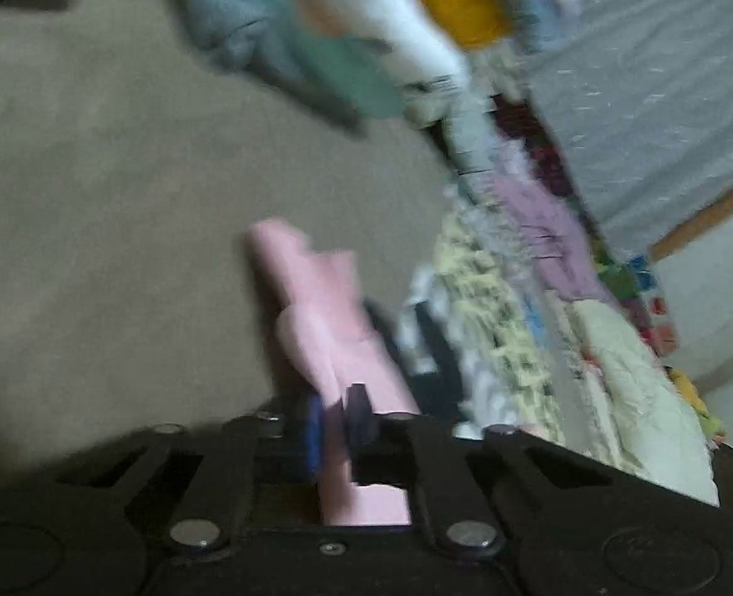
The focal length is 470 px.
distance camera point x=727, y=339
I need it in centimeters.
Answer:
Approximately 171.6 centimeters
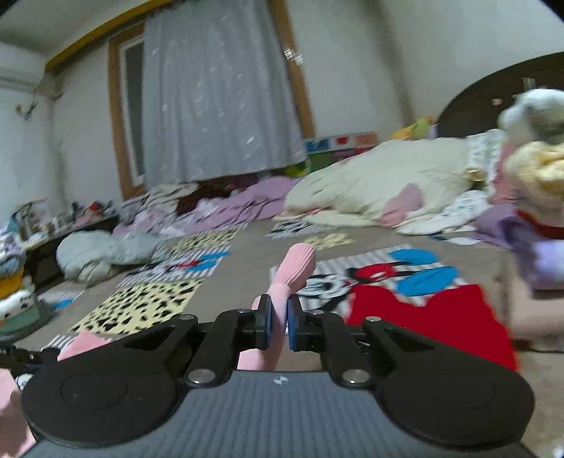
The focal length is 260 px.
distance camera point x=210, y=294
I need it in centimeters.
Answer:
Approximately 54.8 centimeters
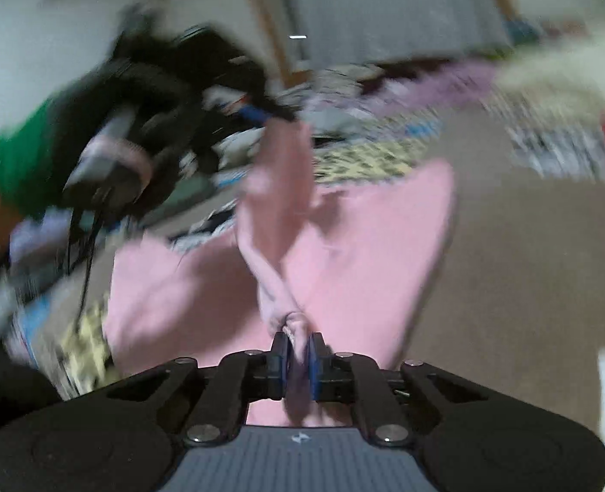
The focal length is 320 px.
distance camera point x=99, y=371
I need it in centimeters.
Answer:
Approximately 23.5 centimeters
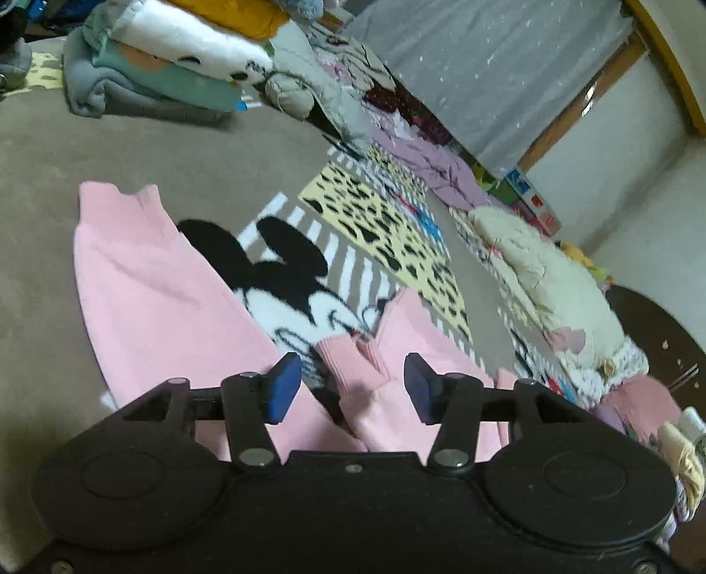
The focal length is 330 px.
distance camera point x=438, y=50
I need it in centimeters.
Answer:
Approximately 130.0 centimeters
